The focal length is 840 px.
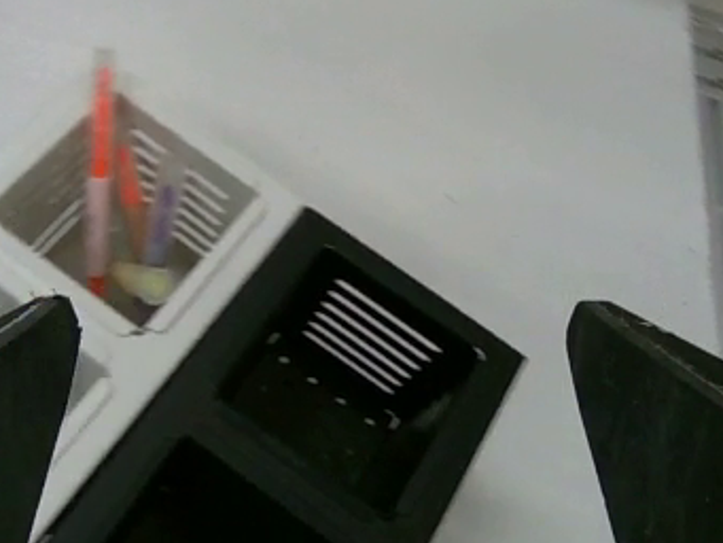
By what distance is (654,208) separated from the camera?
555mm

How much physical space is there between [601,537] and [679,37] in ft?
1.244

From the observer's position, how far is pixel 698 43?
64.7cm

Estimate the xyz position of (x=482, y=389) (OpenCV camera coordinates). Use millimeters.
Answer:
(46, 44, 326)

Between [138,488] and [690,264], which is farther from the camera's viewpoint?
[690,264]

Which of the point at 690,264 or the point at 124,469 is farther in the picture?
the point at 690,264

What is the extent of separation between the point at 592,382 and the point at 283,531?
19.8 cm

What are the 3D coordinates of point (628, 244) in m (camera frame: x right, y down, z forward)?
(0.168, -0.018, 0.537)

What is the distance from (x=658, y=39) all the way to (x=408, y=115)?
0.739 ft

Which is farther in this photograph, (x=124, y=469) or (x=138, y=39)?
(x=138, y=39)

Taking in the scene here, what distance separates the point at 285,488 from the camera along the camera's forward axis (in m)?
0.290

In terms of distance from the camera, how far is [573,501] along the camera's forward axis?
459mm

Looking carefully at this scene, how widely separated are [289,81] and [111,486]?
30.8 centimetres

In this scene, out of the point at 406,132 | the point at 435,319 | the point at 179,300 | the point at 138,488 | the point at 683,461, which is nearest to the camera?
the point at 683,461

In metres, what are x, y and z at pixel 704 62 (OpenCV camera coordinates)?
(0.263, -0.161, 0.641)

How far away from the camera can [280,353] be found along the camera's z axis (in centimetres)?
42.1

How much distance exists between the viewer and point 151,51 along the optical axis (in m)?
0.497

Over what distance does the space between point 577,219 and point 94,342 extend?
1.116 feet

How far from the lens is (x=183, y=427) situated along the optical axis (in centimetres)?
28.8

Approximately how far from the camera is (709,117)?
2.030ft

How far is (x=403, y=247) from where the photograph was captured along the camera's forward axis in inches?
19.37

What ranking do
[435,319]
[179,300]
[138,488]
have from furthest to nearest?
[435,319]
[179,300]
[138,488]

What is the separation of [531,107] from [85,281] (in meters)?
0.321
